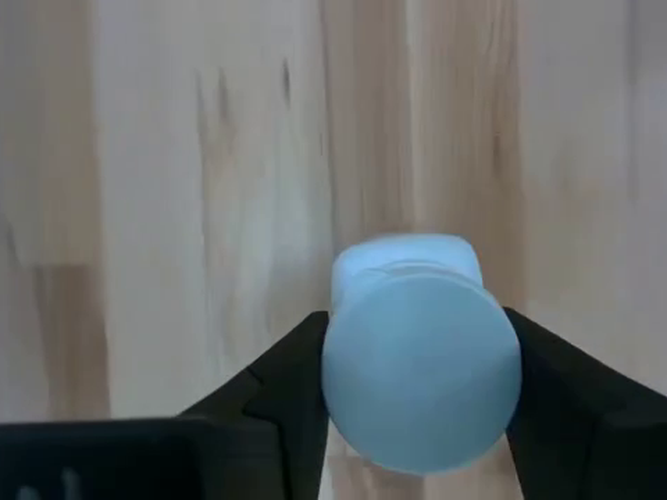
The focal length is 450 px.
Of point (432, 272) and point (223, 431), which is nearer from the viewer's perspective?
point (223, 431)

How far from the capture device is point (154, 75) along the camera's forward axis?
0.191m

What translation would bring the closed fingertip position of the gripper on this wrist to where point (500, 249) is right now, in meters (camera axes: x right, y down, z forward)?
(0.049, -0.021, 0.068)

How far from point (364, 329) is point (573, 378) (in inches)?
1.42

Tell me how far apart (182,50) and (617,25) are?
17.5 centimetres

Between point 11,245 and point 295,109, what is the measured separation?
0.133 m

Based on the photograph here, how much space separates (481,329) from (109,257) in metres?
0.165

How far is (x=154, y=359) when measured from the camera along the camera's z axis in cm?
19.2

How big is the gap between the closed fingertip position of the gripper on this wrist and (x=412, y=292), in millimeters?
28

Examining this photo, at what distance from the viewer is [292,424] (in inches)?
2.79

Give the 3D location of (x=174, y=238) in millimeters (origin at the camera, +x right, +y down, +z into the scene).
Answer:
(-65, -5, 191)

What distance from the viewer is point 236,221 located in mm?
188

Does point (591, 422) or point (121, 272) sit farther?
point (121, 272)

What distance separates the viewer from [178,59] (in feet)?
0.622

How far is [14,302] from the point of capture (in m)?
0.199

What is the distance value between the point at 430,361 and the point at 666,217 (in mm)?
146

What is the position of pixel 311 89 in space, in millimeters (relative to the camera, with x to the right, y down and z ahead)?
(-8, -65, 184)

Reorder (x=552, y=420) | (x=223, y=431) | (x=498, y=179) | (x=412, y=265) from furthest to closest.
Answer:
(x=498, y=179)
(x=412, y=265)
(x=552, y=420)
(x=223, y=431)

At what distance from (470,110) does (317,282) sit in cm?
9.2

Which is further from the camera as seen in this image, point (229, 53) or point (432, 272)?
point (229, 53)

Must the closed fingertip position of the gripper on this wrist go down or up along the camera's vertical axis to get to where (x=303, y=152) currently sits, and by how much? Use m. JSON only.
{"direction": "up", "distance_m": 0.060}

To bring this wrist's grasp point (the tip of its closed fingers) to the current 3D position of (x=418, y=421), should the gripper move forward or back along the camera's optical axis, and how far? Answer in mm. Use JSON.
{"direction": "back", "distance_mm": 25}

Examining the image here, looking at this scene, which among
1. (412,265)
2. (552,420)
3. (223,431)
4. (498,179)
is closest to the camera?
(223,431)

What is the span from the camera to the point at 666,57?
168mm

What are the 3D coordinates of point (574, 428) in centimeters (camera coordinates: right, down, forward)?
(3.6, 2.7, 6.4)

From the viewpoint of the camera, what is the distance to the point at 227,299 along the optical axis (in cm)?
18.9

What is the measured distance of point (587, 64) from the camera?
0.171 meters
